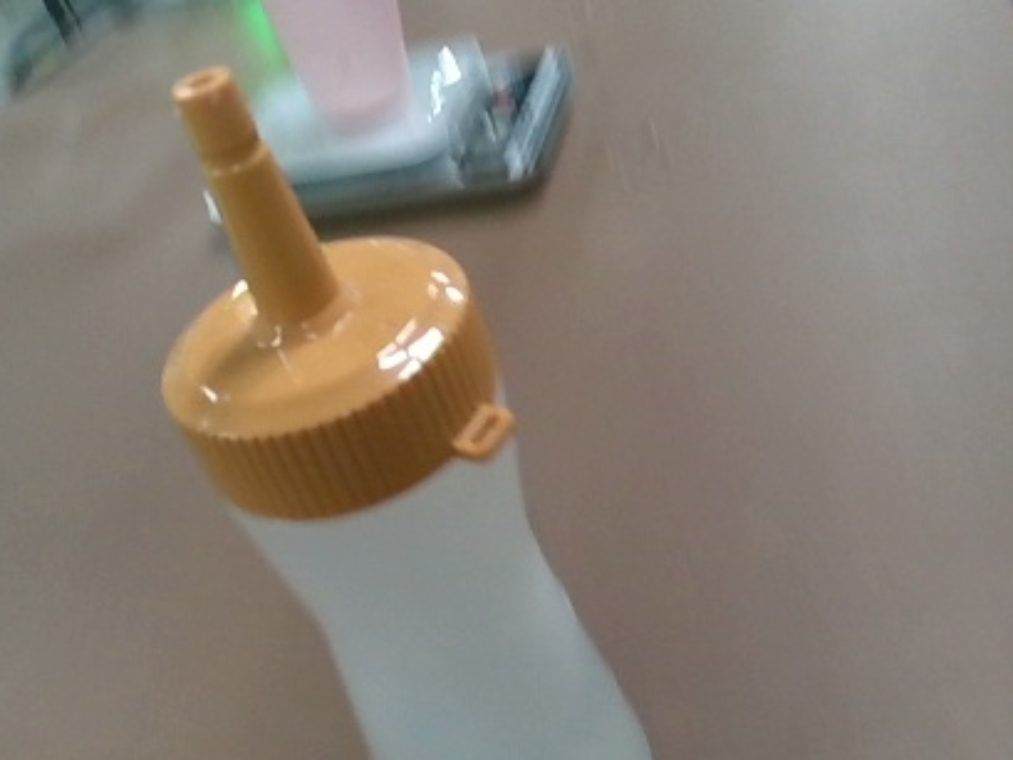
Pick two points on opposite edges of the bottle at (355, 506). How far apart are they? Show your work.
Real size: about 4.8 cm
Edge pixels: (266, 554), (513, 422)
Size in pixels = sqrt((513 - 266)^2 + (554 - 422)^2) = 280 px
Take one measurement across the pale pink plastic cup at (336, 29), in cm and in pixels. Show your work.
Real size: about 6.3 cm
Edge pixels: (288, 53), (395, 1)
Size in pixels = sqrt((395 - 288)^2 + (53 - 1)^2) = 119 px
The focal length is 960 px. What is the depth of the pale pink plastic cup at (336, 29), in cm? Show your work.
Depth = focal length * real size / size in pixels = 960 * 6.3 / 119 = 50.8 cm
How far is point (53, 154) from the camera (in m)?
0.751
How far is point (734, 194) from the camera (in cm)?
45.4
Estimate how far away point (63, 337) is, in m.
0.522
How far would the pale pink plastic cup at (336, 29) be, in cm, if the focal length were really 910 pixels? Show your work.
Depth = focal length * real size / size in pixels = 910 * 6.3 / 119 = 48.2 cm
